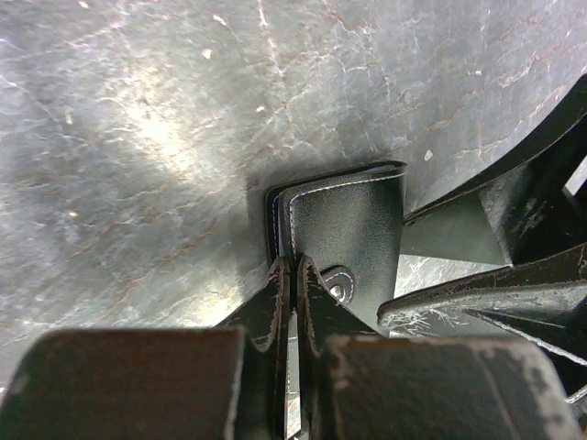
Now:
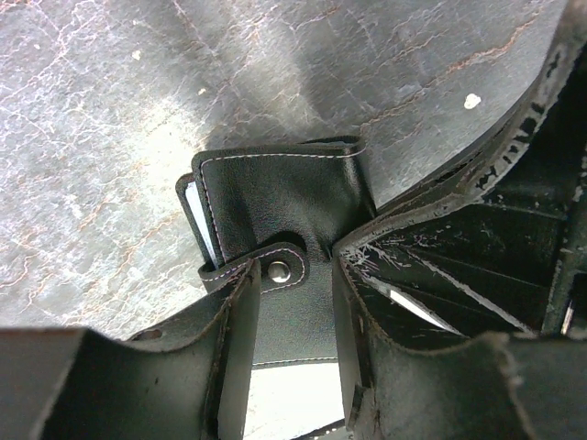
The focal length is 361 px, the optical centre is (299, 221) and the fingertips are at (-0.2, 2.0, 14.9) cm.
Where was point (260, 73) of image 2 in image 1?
[312, 103]
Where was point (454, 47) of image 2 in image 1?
[428, 113]
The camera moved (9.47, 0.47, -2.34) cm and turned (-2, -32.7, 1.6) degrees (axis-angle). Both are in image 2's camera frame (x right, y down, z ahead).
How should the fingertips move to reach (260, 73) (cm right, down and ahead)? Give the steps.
Same point in image 1: (312, 103)
Lens distortion: small
Without the rotation = (312, 103) rotated by (2, 32.7, -1.6) degrees = (547, 58)
Parallax in x = 547 − 260 = 287 px
Pixels from centre = 547 − 299 = 248 px
Depth = (focal length × move right − pixels from centre × move ahead) / parallax = (361 × 9.47 − 248 × (-2.34)) / 287 = (3418.67 − (-580.32)) / 287 = 3998.99 / 287 = 13.9 cm
Right of the camera = (x − centre x) × depth / focal length = (260 − 299) × 13.9 / 361 = -1.5 cm
Down from the camera = (y − centre y) × depth / focal length = (73 − 221) × 13.9 / 361 = -5.7 cm
Offset = (right, down, depth) − fingertips = (-1.5, -5.7, 13.9) − (-0.2, 2.0, 14.9) = (-1.3, -7.7, -1.0) cm
Would closing now pinch that exact spot? no
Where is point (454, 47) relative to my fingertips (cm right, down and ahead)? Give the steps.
Same point in image 1: (428, 113)
Lens distortion: small
Without the rotation = (428, 113) rotated by (2, 32.7, -1.6) degrees = (767, 26)
Parallax in x = 767 − 454 = 313 px
Pixels from centre = 767 − 299 = 468 px
Depth = (focal length × move right − pixels from centre × move ahead) / parallax = (361 × 9.47 − 468 × (-2.34)) / 313 = (3418.67 − (-1095.12)) / 313 = 4513.79 / 313 = 14.4 cm
Right of the camera = (x − centre x) × depth / focal length = (454 − 299) × 14.4 / 361 = 6.2 cm
Down from the camera = (y − centre y) × depth / focal length = (47 − 221) × 14.4 / 361 = -6.9 cm
Offset = (right, down, depth) − fingertips = (6.2, -6.9, 14.4) − (-0.2, 2.0, 14.9) = (6.4, -8.9, -0.5) cm
Would closing now pinch that exact spot? no
